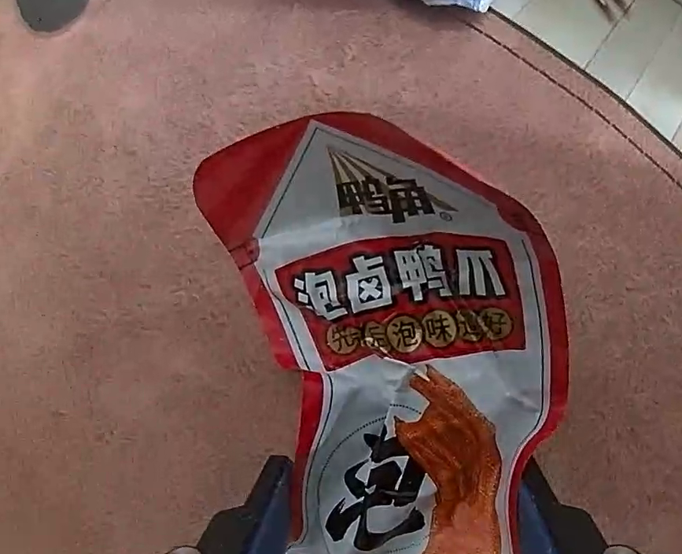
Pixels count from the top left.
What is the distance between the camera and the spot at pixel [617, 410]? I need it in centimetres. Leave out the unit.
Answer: 11.9
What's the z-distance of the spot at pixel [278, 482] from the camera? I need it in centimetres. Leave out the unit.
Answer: 9.5
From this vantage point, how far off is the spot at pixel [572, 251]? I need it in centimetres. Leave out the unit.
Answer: 12.5
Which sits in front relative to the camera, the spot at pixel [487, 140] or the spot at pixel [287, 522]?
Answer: spot at pixel [287, 522]
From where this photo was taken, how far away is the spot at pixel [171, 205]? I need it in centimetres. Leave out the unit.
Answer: 13.5
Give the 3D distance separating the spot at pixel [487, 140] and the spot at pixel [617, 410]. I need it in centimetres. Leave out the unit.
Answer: 8.7
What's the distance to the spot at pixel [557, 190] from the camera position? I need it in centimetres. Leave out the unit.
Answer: 12.7
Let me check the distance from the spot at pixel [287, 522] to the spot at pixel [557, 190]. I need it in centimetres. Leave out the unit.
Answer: 11.2
